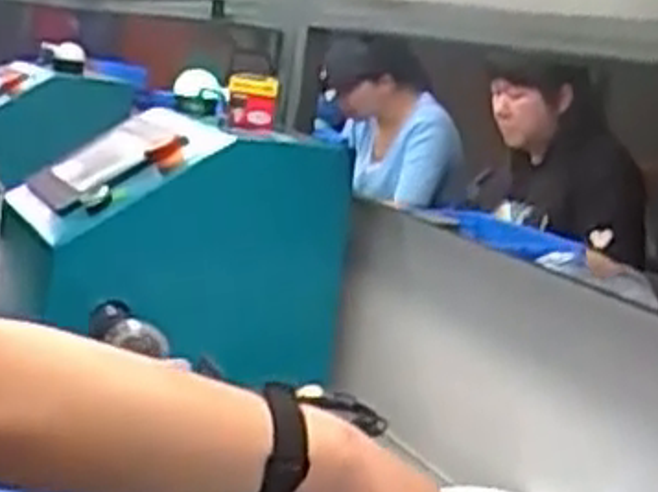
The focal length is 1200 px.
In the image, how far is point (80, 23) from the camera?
2421mm

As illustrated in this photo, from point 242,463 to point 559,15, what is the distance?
36.0cm

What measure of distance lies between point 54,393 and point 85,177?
2.187ft

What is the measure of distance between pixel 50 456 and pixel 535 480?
0.437 meters

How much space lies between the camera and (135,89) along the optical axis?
182.4 centimetres

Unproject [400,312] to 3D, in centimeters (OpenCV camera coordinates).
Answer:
(7.2, 6.6, 120.2)

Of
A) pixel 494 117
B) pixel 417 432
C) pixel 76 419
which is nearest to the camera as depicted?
pixel 76 419

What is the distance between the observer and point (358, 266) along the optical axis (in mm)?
1290

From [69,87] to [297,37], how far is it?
0.478 meters

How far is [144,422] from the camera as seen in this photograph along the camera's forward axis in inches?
26.99

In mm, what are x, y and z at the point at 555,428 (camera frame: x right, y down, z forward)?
(181, 146, 956)

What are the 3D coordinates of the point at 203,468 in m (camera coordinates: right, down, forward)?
(-0.071, 0.127, 0.705)

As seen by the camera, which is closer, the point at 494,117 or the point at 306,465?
the point at 306,465

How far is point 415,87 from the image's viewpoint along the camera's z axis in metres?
2.846

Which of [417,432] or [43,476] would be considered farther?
[417,432]

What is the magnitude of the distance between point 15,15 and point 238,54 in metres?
1.121

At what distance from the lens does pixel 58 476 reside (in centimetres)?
70.1

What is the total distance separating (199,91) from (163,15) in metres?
0.646

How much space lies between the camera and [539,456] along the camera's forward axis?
97.7 cm

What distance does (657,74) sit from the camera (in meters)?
2.842

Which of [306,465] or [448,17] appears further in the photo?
[448,17]

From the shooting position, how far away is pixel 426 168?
2.828 m

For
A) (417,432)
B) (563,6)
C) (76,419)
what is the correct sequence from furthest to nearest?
(417,432)
(563,6)
(76,419)
